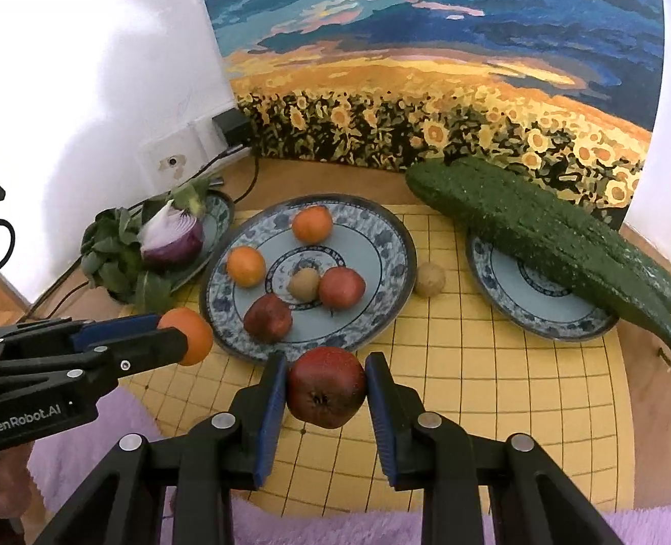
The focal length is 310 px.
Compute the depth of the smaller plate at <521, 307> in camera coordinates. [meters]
0.196 m
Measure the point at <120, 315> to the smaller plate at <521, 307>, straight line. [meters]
0.379 m
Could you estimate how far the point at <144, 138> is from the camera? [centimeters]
35.4 cm
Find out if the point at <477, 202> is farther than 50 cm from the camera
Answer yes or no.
No
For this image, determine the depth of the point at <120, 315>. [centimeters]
28.1 cm
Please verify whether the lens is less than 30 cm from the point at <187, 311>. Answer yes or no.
Yes
